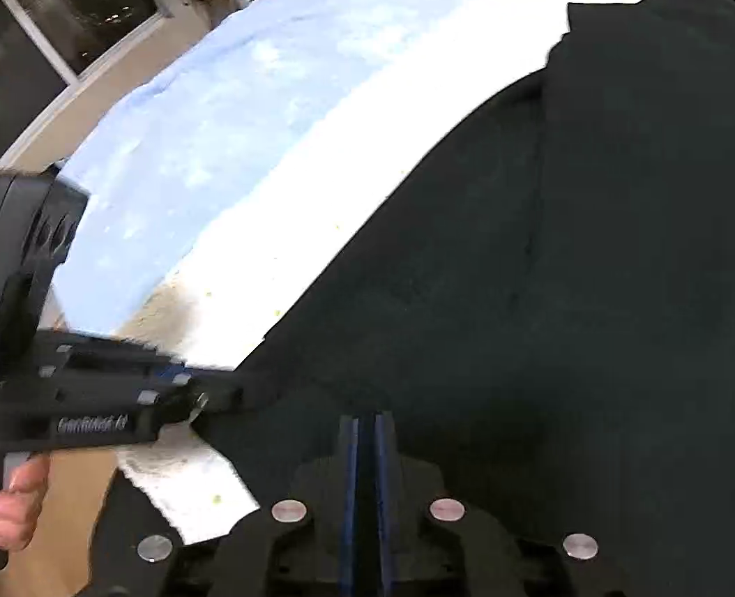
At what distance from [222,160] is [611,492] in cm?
41.0

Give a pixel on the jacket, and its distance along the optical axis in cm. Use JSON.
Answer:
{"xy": [679, 243], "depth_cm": 17.3}

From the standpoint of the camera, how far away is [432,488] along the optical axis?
3.67 inches

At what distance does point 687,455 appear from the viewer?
0.13 meters

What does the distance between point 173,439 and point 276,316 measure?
0.329 ft

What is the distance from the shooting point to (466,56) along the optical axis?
14.17 inches

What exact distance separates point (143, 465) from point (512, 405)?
22.0cm

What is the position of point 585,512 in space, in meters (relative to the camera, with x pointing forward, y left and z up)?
(0.136, -0.085, -0.082)

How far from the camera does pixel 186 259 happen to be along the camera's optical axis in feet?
1.05

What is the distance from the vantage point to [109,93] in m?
1.77

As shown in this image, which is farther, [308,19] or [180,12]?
[180,12]

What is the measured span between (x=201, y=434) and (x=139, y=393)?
0.233 ft

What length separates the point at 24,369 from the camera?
0.13 m

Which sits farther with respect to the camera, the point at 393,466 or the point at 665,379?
the point at 665,379

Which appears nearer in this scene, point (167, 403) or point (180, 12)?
point (167, 403)

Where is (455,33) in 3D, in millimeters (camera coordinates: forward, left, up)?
(396, -95, 289)

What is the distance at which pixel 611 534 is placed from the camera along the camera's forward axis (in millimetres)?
127

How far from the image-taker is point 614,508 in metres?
0.13
